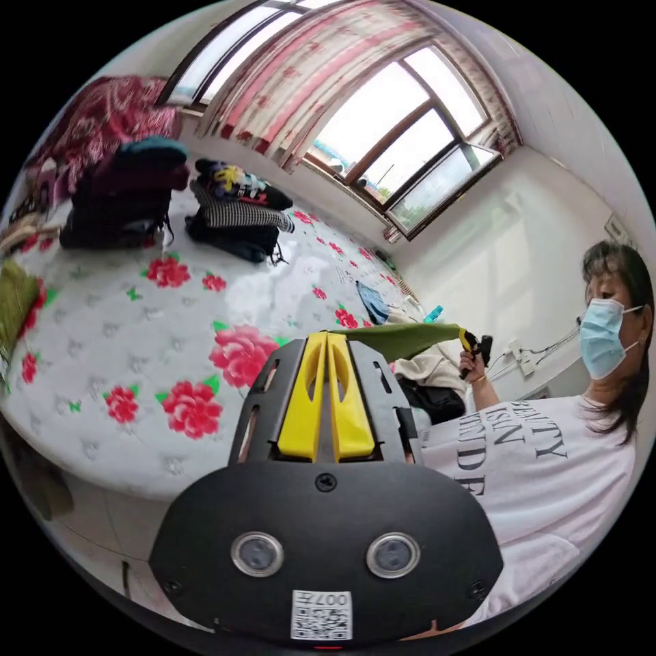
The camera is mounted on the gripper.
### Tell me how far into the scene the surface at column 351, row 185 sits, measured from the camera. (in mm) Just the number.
2010

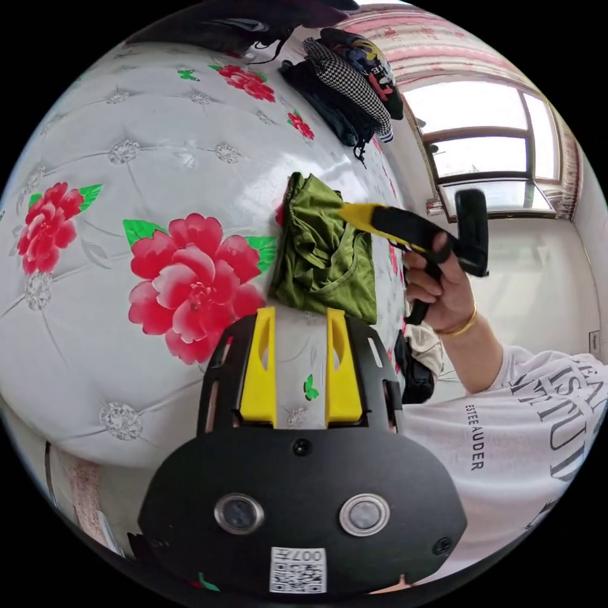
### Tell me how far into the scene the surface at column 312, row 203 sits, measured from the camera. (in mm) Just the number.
272

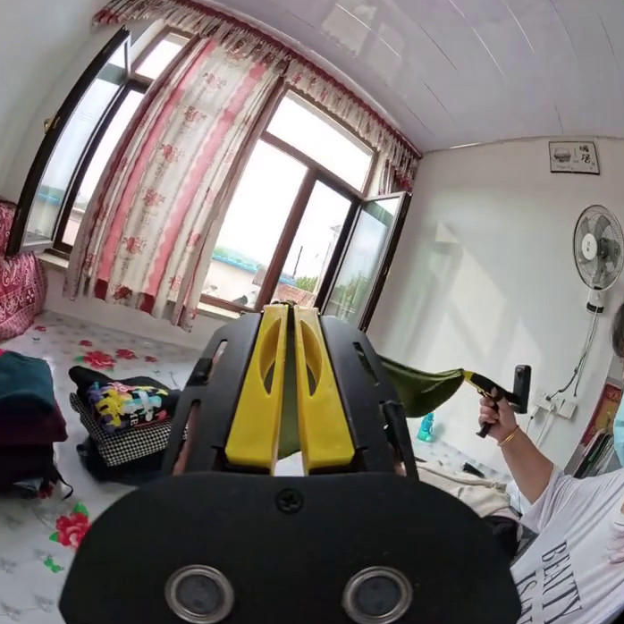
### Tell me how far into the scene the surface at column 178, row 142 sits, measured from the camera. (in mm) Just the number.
1555

